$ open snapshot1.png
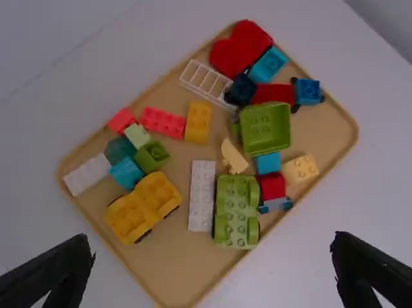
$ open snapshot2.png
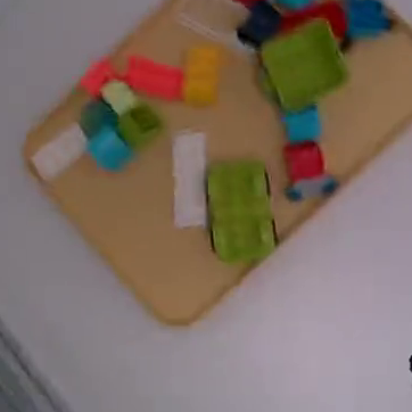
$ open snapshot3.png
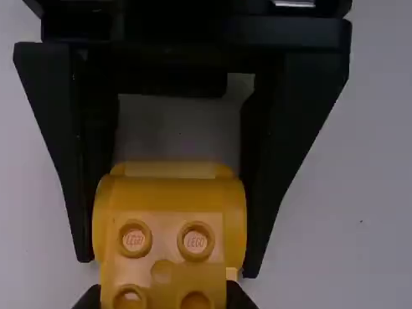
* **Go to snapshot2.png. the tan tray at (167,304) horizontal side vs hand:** left
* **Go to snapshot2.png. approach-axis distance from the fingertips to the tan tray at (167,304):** 28.9cm
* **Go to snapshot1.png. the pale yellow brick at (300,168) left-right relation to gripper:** right
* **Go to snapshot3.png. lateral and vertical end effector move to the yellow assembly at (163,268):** left: 0.0cm; up: 1.4cm
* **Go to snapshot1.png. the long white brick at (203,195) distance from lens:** 34.4cm
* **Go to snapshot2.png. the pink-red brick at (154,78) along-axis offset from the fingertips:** 39.4cm
